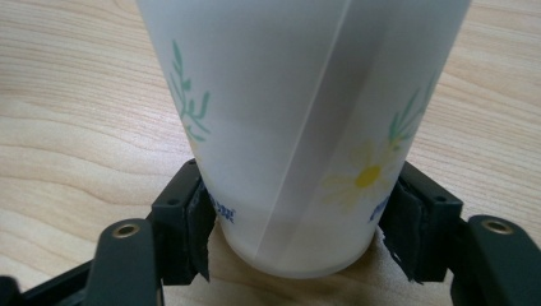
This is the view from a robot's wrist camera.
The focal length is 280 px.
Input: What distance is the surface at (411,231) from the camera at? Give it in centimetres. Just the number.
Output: 7.3
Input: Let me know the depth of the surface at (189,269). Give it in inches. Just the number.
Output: 2.8
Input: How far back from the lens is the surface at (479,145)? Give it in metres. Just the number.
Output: 0.126
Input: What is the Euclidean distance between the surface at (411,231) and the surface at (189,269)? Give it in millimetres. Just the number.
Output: 59
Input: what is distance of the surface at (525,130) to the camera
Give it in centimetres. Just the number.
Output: 13.0
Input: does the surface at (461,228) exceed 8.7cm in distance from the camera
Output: No
